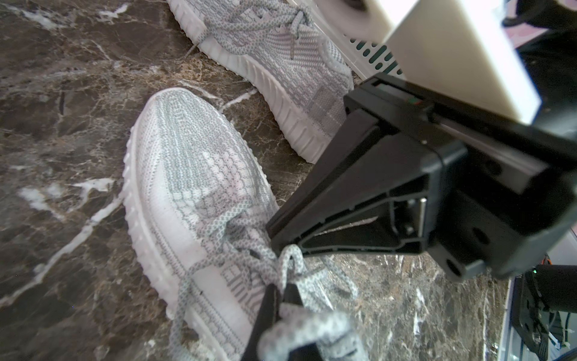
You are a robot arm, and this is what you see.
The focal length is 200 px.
Depth reading at the shoes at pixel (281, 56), in centimeters? Reply in plain English.
=> 16.2cm or so.
If I want the jaws centered on the shoes vertically in the wrist view, how far up or down do I go, in centimeters? Reply in plain English.
=> Roughly 9.8cm up.
